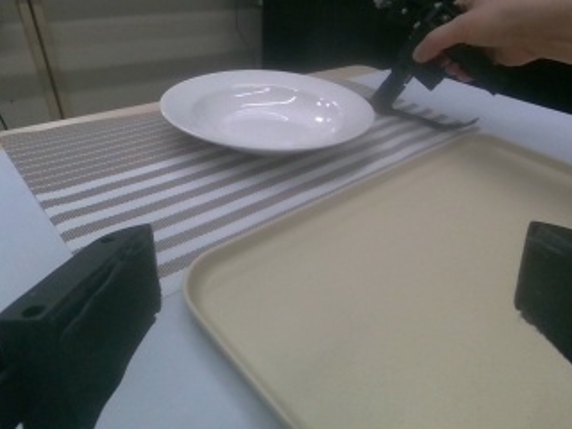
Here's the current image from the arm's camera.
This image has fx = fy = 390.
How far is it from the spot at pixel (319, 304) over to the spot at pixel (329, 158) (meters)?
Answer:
~0.19 m
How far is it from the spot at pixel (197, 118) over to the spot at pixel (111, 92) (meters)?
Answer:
~1.27 m
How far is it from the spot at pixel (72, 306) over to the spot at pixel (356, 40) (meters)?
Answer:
~1.43 m
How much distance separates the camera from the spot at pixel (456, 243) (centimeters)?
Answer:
~28 cm
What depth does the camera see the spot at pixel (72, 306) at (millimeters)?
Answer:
~63 mm
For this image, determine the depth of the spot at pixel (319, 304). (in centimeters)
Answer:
~23 cm
